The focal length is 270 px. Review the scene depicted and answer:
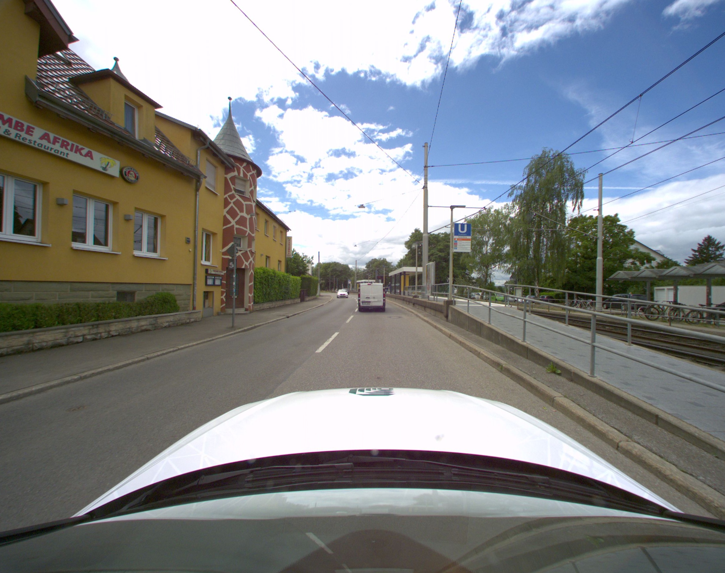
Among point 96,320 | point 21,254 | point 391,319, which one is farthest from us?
point 391,319

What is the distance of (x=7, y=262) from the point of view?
638cm

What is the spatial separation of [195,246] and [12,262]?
530cm

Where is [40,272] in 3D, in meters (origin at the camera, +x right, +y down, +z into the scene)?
(-8.33, -0.32, 6.92)

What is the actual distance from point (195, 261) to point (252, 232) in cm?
434

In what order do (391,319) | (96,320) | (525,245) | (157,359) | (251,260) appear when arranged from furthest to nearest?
(525,245) > (251,260) > (391,319) > (96,320) > (157,359)

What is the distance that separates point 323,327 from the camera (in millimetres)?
10865

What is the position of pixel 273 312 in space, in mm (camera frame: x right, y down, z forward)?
(-5631, 1647, 16170)

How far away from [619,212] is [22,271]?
5304 centimetres

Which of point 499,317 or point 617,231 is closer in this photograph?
point 499,317

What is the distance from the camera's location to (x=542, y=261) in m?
24.6

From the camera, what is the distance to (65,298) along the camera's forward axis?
7.49 m

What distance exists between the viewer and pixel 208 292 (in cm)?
1315

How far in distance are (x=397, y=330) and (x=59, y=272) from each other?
992 centimetres

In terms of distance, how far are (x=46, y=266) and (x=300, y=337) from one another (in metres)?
6.73

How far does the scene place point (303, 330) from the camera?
1018 cm

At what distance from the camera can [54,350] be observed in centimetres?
605

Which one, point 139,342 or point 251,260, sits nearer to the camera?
point 139,342

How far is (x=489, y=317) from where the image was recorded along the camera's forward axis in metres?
7.39

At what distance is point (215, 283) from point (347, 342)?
29.6 ft

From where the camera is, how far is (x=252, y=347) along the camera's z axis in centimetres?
709

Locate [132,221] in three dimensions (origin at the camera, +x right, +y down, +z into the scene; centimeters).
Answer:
(-785, -211, 907)

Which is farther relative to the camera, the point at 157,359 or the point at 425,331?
the point at 425,331
